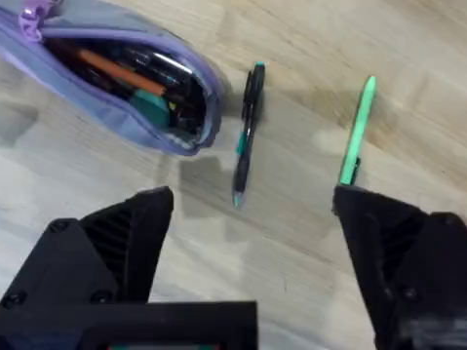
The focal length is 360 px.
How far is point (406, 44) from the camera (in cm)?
36.0
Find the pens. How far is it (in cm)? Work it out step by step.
Pixel: (247, 131)
Endpoints: (238, 207), (258, 61)
Apparent span = √((258 - 238)² + (207 - 61)²) = 147 px
Real span ≈ 14.8 cm
Distance = focal length · real span / apparent span = 360 · 14.8 / 147 = 36.2 cm
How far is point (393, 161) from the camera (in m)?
0.38
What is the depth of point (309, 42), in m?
0.35
